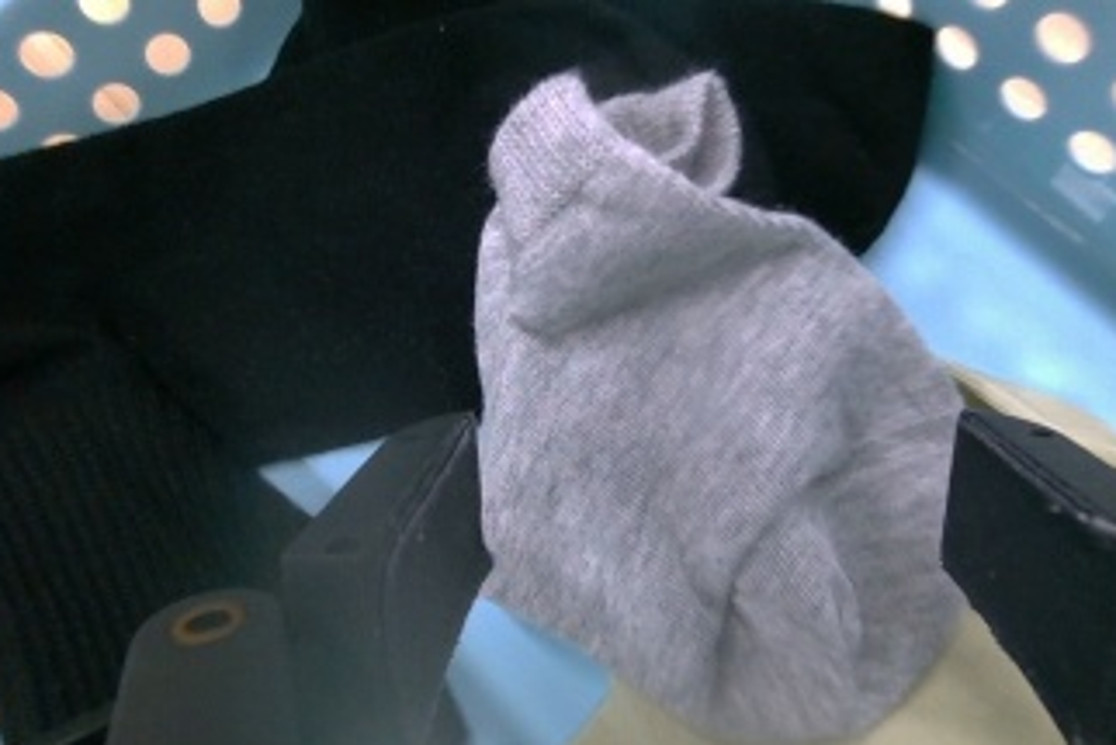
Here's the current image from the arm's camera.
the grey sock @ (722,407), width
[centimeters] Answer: ~7.7 cm
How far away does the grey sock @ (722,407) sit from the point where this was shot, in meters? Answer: ~0.115 m
